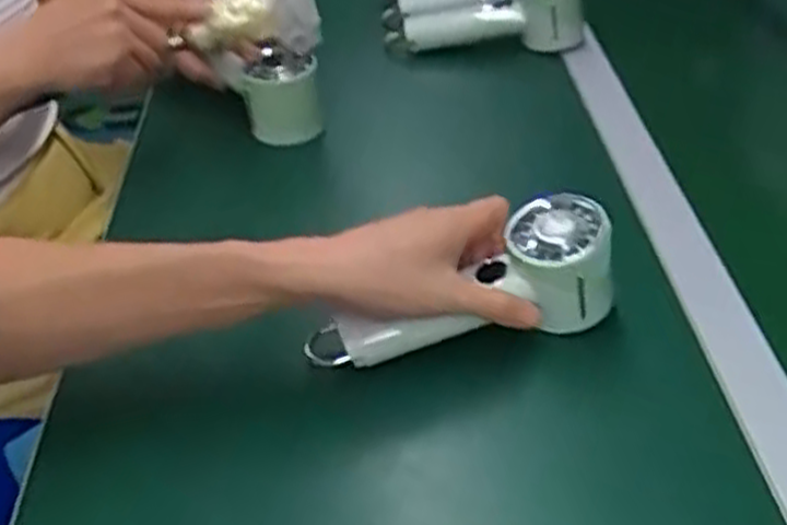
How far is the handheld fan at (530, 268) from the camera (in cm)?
54.5
